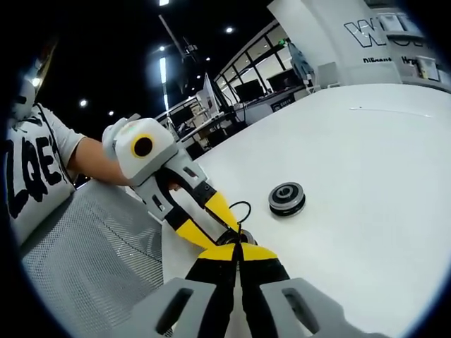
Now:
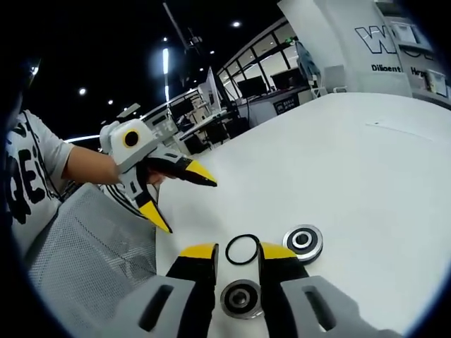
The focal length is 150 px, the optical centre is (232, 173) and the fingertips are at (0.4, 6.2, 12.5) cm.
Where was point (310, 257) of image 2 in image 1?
[291, 206]
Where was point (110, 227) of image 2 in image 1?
[119, 215]
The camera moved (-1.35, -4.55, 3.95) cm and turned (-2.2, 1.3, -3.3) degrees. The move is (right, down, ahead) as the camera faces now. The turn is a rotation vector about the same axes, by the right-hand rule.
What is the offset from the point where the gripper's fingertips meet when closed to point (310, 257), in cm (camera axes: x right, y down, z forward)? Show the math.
In image 1: (291, 206)
Lens distortion: too large to triangulate
Depth by eye: about 10.9 cm
Right of the camera: about 7.2 cm
Down from the camera: about 7.7 cm
Offset = (right, down, depth) - fingertips = (7.2, 7.7, 10.9) - (0.4, 6.2, 12.5) = (6.8, 1.5, -1.6) cm
Is that point where the fingertips would close? no
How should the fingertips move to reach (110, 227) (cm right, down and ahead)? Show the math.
In image 1: (119, 215)
Lens distortion: too large to triangulate
Depth by eye: about 19.1 cm
Right of the camera: about -22.1 cm
Down from the camera: about 9.9 cm
Offset = (right, down, depth) - fingertips = (-22.1, 9.9, 19.1) - (0.4, 6.2, 12.5) = (-22.5, 3.7, 6.6) cm
Is that point where the fingertips would close? no
